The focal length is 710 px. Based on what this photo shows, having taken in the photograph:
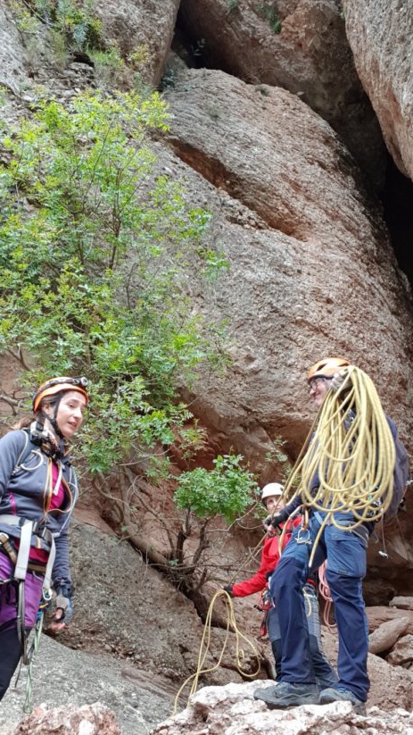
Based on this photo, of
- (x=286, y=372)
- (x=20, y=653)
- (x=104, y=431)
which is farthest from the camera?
(x=286, y=372)

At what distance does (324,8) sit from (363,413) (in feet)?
33.9

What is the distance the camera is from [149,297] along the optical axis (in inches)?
268

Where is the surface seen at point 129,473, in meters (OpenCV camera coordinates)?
(-0.70, 0.98, 6.49)

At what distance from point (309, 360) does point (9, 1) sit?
5.96 metres

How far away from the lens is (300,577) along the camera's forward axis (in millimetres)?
3534

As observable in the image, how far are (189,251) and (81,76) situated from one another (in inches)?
118

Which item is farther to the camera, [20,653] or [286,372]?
[286,372]

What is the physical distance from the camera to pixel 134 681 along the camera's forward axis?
5091 mm

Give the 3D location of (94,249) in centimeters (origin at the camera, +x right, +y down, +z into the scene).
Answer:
(-105, -110, 672)

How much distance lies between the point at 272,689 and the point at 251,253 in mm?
6406

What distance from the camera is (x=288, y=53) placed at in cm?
1223

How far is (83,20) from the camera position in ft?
31.7

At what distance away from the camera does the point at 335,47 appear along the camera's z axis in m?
12.0

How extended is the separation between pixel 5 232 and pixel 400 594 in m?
6.97

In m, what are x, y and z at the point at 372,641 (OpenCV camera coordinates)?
(1.81, 2.98, 7.67)

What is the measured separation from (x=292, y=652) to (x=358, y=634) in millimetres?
321

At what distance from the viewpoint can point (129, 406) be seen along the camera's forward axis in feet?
18.5

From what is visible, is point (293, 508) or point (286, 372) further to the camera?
point (286, 372)

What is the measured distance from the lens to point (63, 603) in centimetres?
342

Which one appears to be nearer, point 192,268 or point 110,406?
point 110,406

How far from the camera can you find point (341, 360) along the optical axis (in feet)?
13.4

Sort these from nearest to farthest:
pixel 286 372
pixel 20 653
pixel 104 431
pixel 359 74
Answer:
pixel 20 653 < pixel 104 431 < pixel 286 372 < pixel 359 74
